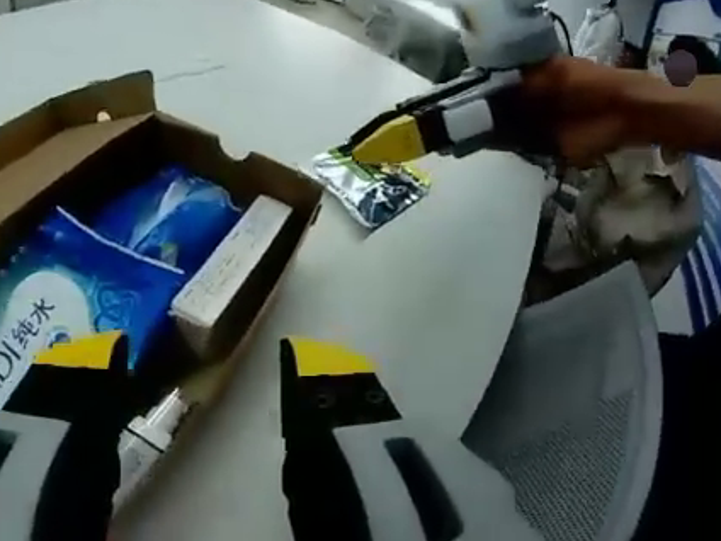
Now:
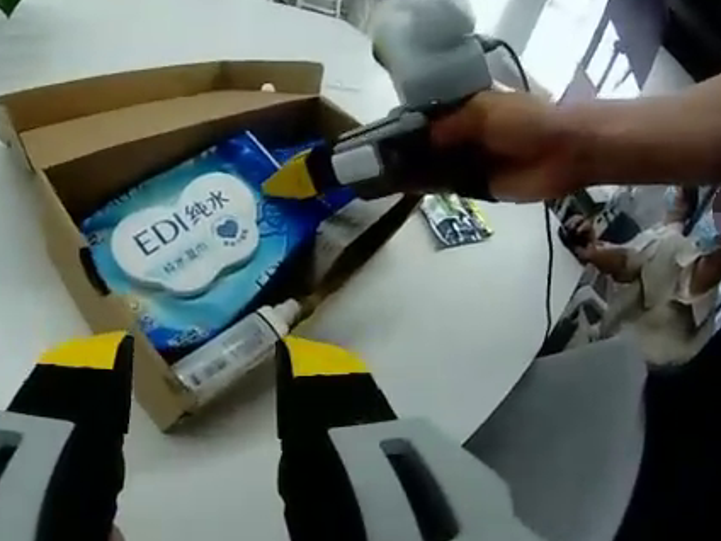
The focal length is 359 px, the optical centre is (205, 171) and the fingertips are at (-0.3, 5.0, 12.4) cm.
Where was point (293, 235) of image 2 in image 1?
[141, 323]
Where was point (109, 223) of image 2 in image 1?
out of view
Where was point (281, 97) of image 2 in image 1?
[117, 127]
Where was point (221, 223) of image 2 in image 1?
[52, 339]
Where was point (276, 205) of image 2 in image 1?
[112, 289]
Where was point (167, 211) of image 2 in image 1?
out of view
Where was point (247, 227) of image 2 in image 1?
[80, 335]
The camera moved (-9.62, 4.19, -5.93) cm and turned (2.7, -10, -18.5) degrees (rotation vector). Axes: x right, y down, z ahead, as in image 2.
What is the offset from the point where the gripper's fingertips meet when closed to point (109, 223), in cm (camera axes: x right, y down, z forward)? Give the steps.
In image 1: out of view, so can't triangulate
Depth ~ 24.1 cm
Right of the camera ~ -6.6 cm
Down from the camera ~ 3.6 cm
Offset = (right, down, depth) - fingertips = (-6.6, 3.6, 24.1) - (-0.3, 5.0, 12.4) = (-6.3, -1.4, 11.7) cm
Would closing now pinch that exact spot? no
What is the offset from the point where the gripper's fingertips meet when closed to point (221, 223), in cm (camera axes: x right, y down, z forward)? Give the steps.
In image 1: (52, 339)
Lens distortion: too large to triangulate
Depth ~ 24.9 cm
Right of the camera = (x - centre x) * depth / focal length = (221 - 205) * 24.9 / 359 = 1.1 cm
Down from the camera = (y - centre y) * depth / focal length = (223 - 171) * 24.9 / 359 = 3.6 cm
Offset = (right, down, depth) - fingertips = (1.1, 3.6, 24.9) - (-0.3, 5.0, 12.4) = (1.4, -1.4, 12.5) cm
Would closing now pinch that exact spot? no
